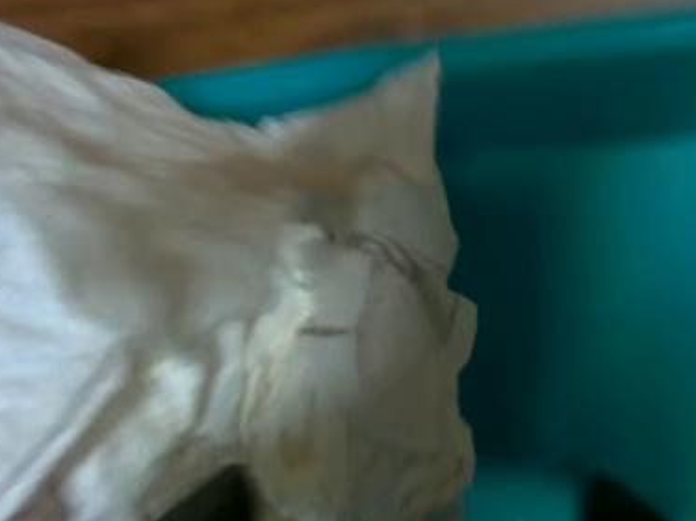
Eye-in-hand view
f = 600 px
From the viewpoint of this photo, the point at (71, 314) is 99 millimetres away.
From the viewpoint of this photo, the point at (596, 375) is 98 millimetres away.
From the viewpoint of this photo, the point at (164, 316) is 98 millimetres away.
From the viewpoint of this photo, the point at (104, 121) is 105 millimetres away.
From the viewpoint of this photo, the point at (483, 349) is 104 millimetres away.
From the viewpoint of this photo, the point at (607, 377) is 98 millimetres away.
